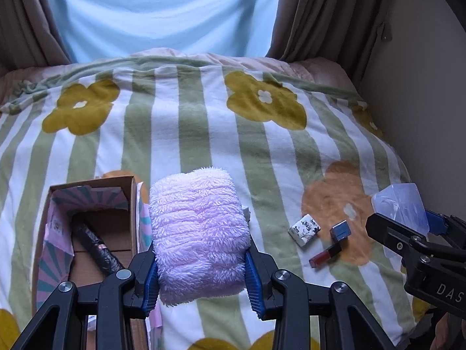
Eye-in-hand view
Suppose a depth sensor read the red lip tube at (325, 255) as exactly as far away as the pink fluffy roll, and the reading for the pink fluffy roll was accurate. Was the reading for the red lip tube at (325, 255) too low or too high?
too low

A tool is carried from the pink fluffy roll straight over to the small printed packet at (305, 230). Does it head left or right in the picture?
right

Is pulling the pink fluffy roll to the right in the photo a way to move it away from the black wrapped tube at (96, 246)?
yes

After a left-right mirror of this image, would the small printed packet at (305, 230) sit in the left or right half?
left

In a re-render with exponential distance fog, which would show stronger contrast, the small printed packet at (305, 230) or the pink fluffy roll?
the pink fluffy roll

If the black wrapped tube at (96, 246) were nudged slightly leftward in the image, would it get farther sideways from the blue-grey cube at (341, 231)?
yes

